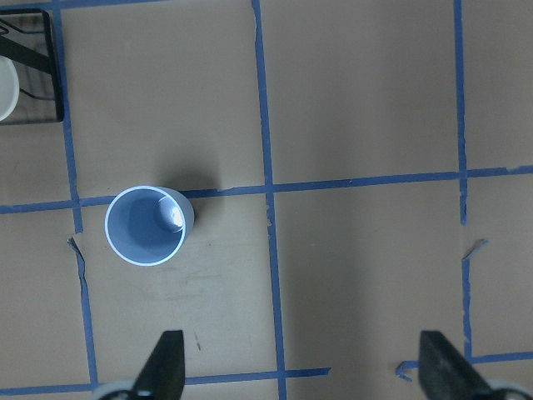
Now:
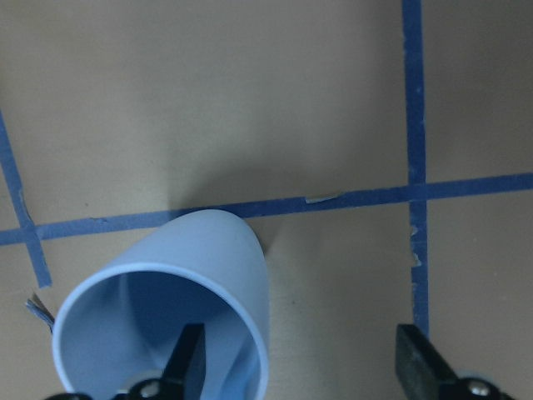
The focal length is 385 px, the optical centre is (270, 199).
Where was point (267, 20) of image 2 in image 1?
[201, 109]
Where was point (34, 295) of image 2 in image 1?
[71, 238]
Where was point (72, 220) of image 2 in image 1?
[99, 196]
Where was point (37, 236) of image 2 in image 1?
[79, 204]
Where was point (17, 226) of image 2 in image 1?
[69, 199]
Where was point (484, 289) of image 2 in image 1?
[303, 239]
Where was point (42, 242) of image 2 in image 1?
[82, 207]
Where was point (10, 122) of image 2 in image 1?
[77, 146]
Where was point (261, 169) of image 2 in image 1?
[196, 174]
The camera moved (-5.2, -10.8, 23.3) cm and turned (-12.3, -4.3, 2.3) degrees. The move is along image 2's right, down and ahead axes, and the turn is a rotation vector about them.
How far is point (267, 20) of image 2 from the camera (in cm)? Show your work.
Match in image 1: (201, 109)
Lens distortion: small
With the camera's turn undone = (201, 109) rotated by (12.3, 4.3, -2.3) degrees = (221, 20)
Shift in x = 221 - 267 = -46 px
Pixels from centre = 221 - 270 = -49 px
Depth = (focal length × move right - pixels from centre × move ahead) / shift = (385 × (-5.2) - (-49) × 23.3) / (-46) = (-2002 - (-1141.7)) / (-46) = -860.3 / (-46) = 18.7 cm
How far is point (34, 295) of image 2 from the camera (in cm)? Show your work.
Match in image 1: (71, 238)
Lens distortion: small
With the camera's turn undone = (71, 238) rotated by (12.3, 4.3, -2.3) degrees = (107, 162)
Shift in y = 162 - 295 = -133 px
Pixels from centre = 162 - 199 = -37 px
Depth = (focal length × move down - pixels from centre × move ahead) / shift = (385 × (-10.8) - (-37) × 23.3) / (-133) = (-4158 - (-862.1)) / (-133) = -3295.9 / (-133) = 24.8 cm
